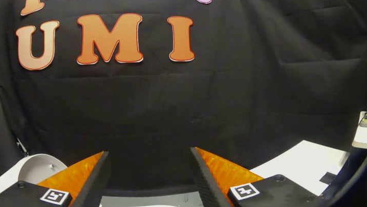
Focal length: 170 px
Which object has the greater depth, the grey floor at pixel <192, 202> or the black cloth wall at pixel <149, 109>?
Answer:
the grey floor
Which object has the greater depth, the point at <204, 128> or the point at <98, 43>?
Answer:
the point at <204, 128>
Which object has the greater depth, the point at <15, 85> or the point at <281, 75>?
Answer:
the point at <281, 75>
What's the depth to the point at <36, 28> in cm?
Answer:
63.8 cm
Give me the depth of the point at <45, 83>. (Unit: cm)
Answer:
74.3 cm
